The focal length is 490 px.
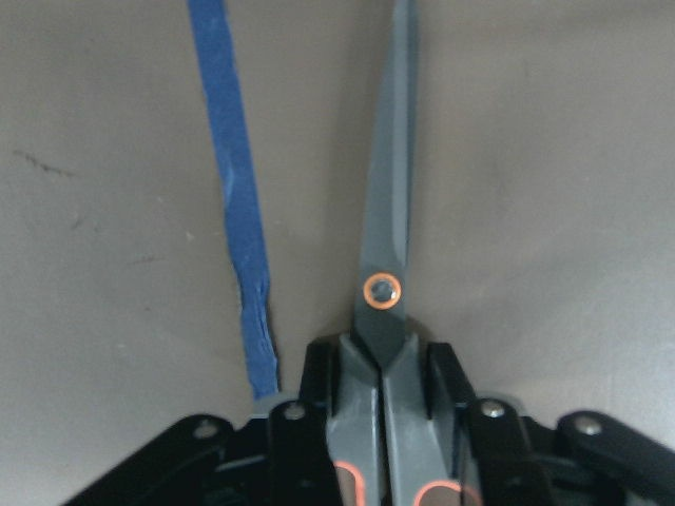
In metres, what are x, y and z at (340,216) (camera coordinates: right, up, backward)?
(-0.002, 0.010, -0.141)

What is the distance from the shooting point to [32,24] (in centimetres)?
12.7

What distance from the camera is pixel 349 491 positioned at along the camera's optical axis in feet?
0.448

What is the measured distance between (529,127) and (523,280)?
45 millimetres

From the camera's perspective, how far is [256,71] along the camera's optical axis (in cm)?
13.2

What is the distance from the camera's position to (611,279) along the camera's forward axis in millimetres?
149

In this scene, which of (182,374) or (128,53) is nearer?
(128,53)

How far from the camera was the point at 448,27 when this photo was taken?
131 mm

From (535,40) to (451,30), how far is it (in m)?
0.023

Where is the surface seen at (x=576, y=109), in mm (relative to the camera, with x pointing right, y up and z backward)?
(64, 40, -137)

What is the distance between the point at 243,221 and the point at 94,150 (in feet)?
0.146

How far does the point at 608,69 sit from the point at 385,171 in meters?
0.067

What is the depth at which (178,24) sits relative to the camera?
0.128 metres

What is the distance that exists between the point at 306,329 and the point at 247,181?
47mm

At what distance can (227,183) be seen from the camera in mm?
138

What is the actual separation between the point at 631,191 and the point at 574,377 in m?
0.060

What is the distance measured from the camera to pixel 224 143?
0.136m

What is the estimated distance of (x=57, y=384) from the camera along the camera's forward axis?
0.491 ft

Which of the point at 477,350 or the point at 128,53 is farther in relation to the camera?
the point at 477,350

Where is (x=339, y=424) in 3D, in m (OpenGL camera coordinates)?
(-0.002, -0.047, -0.133)
